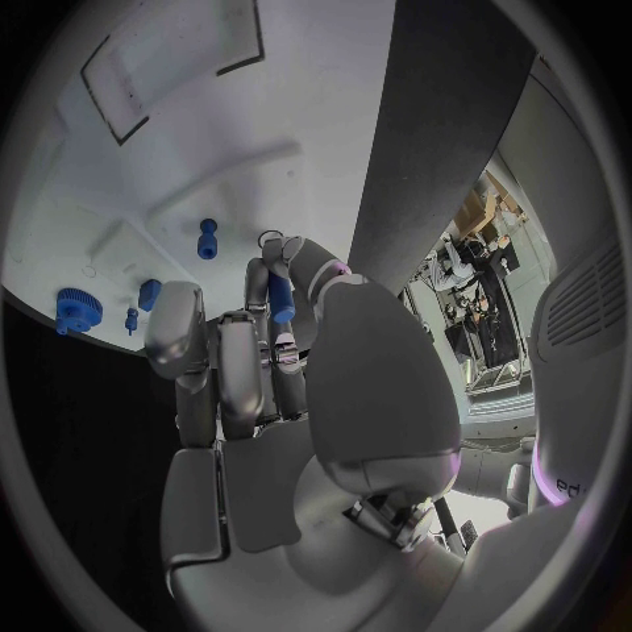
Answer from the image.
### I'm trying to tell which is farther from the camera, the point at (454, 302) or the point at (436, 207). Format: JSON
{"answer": "point at (454, 302)"}

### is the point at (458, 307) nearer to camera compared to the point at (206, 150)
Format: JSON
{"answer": false}

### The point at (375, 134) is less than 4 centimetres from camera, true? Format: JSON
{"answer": false}

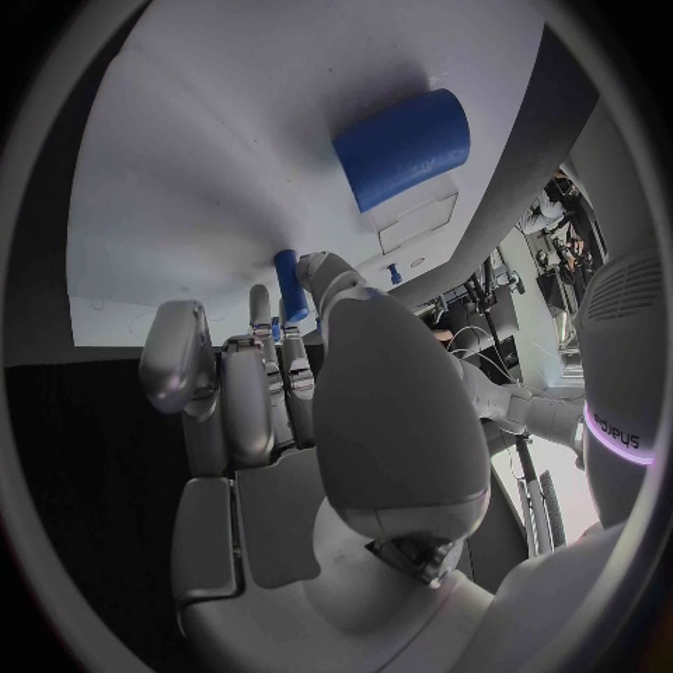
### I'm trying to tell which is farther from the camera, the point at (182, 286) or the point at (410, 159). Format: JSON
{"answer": "point at (182, 286)"}

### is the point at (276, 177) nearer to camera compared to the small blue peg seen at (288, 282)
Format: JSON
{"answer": true}

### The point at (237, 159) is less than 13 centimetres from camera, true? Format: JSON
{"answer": true}

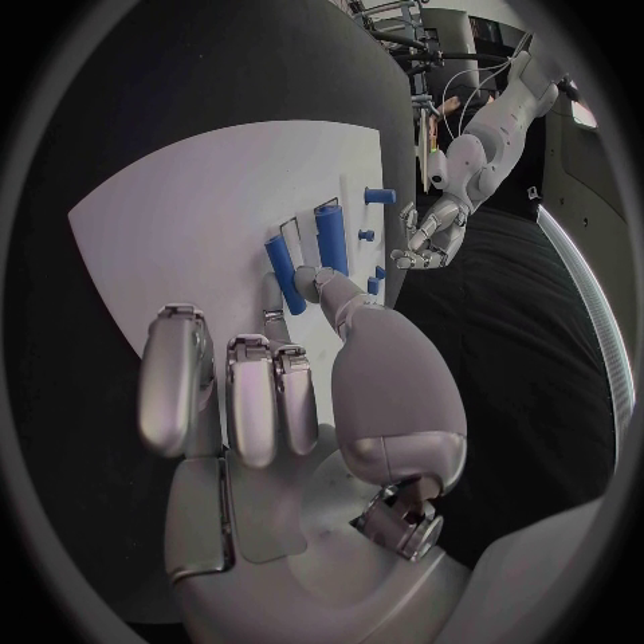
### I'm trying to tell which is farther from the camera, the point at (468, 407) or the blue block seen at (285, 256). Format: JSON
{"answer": "point at (468, 407)"}

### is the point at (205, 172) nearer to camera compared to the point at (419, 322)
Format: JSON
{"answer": true}

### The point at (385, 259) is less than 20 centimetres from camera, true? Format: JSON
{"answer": false}

